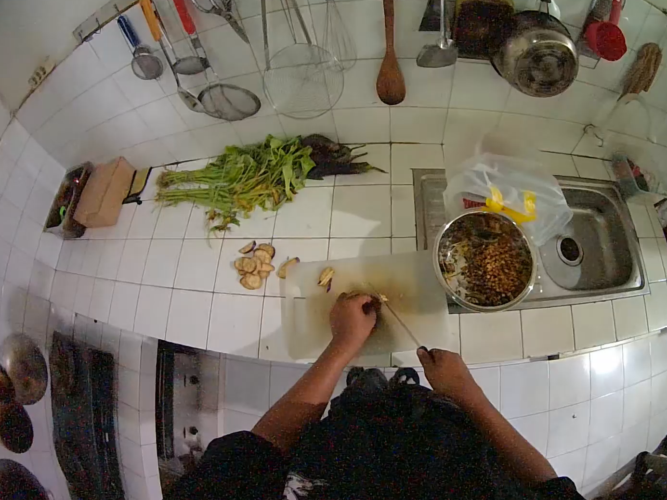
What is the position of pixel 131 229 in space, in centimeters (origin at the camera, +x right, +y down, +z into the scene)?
(-73.4, -6.6, 89.2)

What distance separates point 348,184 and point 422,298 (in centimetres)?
35.9

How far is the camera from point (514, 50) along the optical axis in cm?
37.0

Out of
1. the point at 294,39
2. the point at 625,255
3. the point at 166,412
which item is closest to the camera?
the point at 294,39

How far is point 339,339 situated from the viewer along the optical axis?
0.55 meters

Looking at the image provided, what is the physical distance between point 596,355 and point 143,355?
2.16 m

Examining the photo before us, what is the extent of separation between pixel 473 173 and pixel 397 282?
0.949ft

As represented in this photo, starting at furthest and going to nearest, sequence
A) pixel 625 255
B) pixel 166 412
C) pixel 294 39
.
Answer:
1. pixel 166 412
2. pixel 625 255
3. pixel 294 39

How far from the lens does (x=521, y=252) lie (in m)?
0.61

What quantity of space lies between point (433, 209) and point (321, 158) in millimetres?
336

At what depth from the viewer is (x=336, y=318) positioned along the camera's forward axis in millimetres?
606

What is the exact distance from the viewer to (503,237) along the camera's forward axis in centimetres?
62.8

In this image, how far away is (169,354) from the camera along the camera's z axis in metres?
1.16

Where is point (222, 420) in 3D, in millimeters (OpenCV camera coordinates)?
(-654, 952, 1390)

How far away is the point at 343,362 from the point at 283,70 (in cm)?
63.7

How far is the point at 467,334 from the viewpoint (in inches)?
52.37

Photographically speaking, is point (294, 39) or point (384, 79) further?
point (384, 79)

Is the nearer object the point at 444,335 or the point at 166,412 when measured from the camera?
the point at 444,335

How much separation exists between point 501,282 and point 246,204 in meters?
0.69

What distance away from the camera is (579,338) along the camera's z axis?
52.5 cm

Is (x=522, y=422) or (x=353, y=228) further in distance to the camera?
(x=522, y=422)

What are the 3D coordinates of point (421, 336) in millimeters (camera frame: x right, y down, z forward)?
(182, 184, 588)

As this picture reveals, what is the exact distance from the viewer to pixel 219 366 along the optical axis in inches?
56.86
